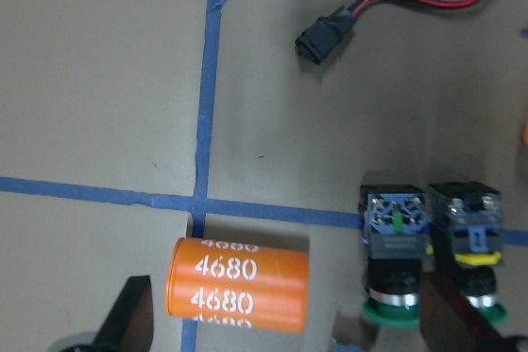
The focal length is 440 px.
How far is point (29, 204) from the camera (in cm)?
29.9
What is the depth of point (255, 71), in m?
0.28
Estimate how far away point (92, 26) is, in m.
0.29
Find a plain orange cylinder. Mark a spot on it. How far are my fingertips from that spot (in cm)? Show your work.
Where the fingertips would meet: at (282, 283), depth ~ 16.0 cm
Plain orange cylinder: at (248, 286), depth ~ 24.2 cm
Ahead = object depth - fingertip depth = 24.2 - 16.0 = 8.2 cm
Right of the fingertips ~ -1.2 cm
Down from the fingertips ~ 3.1 cm
Distance = sqrt(ahead**2 + right**2 + down**2) = sqrt(8.2**2 + (-1.2)**2 + 3.1**2) = 8.8 cm
